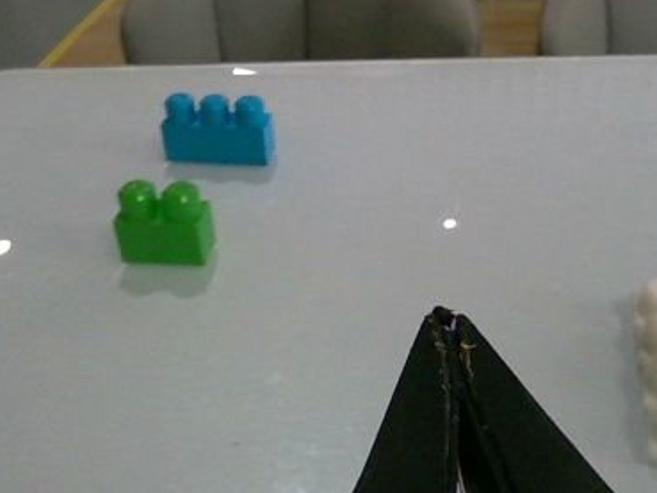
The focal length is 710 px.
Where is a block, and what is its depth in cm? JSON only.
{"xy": [214, 134], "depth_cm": 63.0}
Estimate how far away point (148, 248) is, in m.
0.516
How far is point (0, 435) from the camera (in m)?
0.400
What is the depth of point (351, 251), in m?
0.538
